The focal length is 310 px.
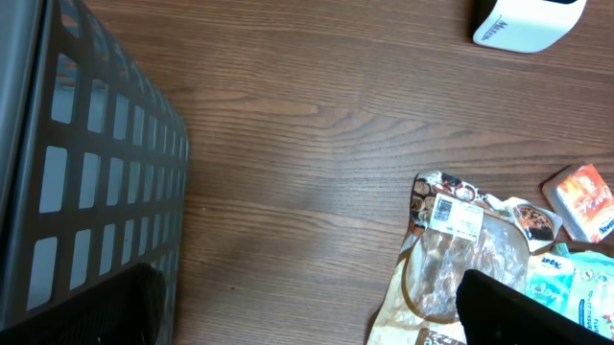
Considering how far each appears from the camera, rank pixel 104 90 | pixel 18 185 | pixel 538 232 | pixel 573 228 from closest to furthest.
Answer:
pixel 18 185
pixel 104 90
pixel 538 232
pixel 573 228

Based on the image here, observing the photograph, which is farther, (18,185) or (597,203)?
(597,203)

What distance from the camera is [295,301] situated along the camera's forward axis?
0.352 m

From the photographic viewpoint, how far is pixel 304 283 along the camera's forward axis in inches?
13.92

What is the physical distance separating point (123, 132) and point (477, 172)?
36.1cm

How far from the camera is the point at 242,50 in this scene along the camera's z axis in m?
0.367

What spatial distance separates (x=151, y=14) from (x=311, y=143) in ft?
0.802

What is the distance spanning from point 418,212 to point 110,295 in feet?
1.062

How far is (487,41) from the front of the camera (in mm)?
366

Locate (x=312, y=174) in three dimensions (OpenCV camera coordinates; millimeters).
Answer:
(4, 1, 361)

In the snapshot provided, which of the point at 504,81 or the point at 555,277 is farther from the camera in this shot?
the point at 504,81

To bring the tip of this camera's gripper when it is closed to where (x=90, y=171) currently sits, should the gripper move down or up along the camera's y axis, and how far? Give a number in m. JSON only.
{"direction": "up", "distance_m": 0.035}

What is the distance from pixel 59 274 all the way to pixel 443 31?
424 millimetres

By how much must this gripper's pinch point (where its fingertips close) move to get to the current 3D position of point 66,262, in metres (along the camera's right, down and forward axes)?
(-0.099, 0.003, 0.032)

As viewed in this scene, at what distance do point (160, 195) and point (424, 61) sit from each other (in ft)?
1.065

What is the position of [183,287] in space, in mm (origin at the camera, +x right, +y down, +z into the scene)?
(-141, 129, 349)

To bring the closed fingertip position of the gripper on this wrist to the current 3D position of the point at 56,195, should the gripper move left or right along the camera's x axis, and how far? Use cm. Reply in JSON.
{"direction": "left", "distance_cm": 9.5}

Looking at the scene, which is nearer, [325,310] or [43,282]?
[43,282]

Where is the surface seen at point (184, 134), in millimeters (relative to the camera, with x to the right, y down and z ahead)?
(-126, -40, 315)

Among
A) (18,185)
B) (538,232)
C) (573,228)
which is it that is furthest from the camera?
(573,228)

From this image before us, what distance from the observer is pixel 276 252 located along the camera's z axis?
1.163ft

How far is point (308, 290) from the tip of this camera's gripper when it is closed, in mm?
277

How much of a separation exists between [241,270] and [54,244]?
0.813 feet

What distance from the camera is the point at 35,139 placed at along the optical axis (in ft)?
0.338

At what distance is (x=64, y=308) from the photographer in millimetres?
65

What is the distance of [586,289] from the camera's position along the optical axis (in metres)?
0.342

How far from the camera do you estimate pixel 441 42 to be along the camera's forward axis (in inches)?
14.78
